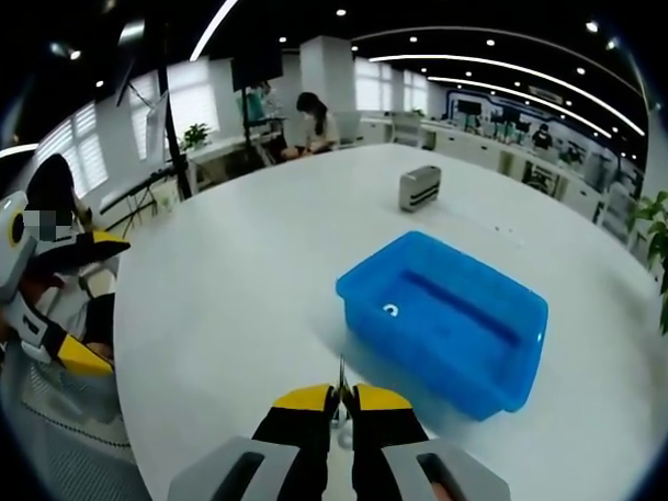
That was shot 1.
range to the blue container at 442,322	19.8 cm
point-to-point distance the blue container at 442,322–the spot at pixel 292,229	25.5 cm
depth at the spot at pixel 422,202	39.8 cm
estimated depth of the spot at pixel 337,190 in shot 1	49.3 cm
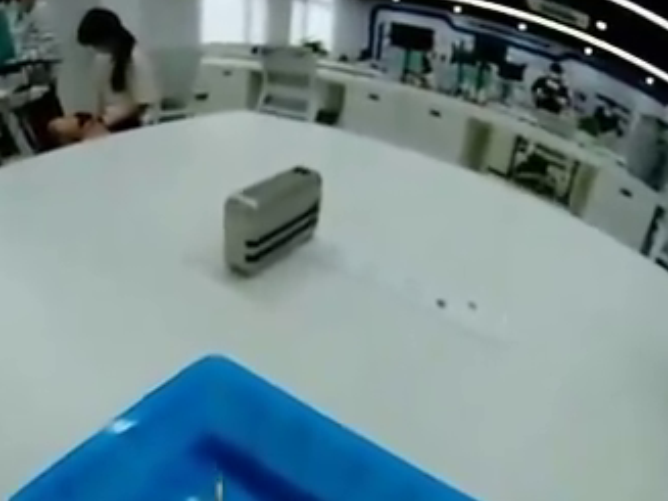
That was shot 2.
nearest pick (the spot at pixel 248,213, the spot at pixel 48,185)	the spot at pixel 248,213
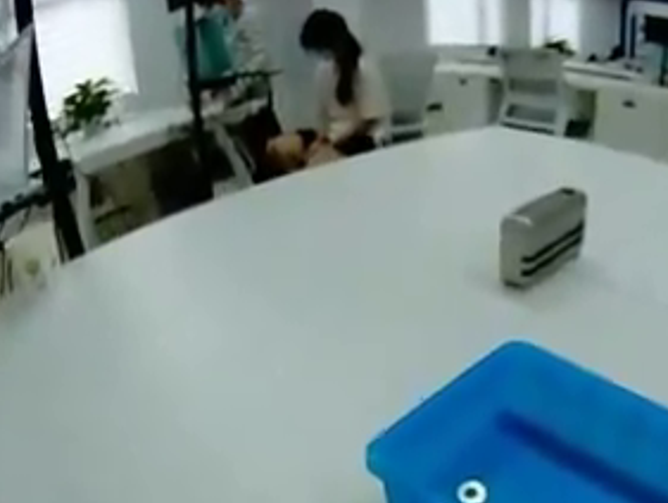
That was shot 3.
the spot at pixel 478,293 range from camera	42.1 cm
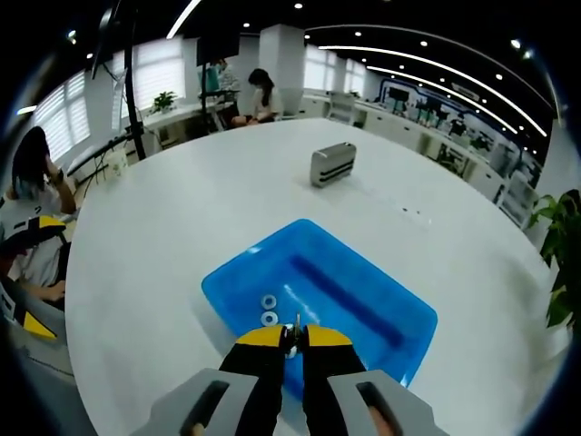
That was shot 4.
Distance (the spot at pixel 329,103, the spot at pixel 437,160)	265.5 cm
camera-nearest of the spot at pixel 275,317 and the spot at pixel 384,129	the spot at pixel 275,317
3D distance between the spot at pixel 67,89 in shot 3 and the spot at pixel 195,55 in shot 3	255.6 cm
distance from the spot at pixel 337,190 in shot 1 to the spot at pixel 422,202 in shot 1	18.4 cm
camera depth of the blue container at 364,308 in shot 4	17.3 cm
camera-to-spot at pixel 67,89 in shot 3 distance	353.4 cm
